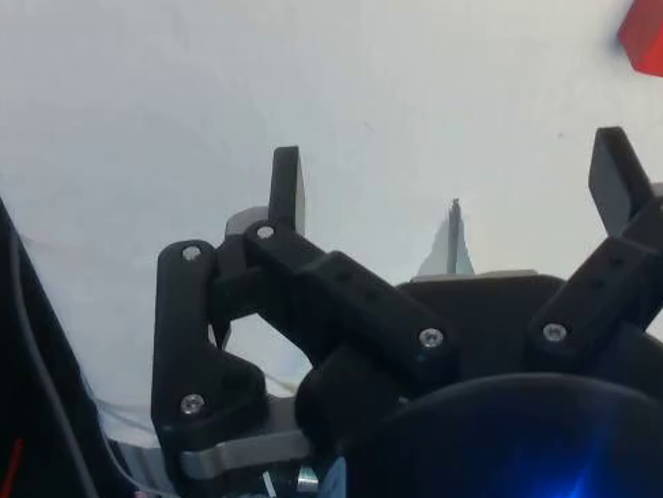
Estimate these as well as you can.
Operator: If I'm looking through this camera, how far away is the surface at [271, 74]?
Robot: 618 mm.
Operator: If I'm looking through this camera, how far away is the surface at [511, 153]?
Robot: 669 mm.
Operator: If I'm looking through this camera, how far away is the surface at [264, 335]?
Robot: 833 mm.
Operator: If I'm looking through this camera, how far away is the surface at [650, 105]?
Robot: 636 mm.
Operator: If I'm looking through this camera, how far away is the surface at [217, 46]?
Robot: 603 mm.
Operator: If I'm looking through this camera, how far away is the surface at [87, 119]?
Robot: 649 mm.
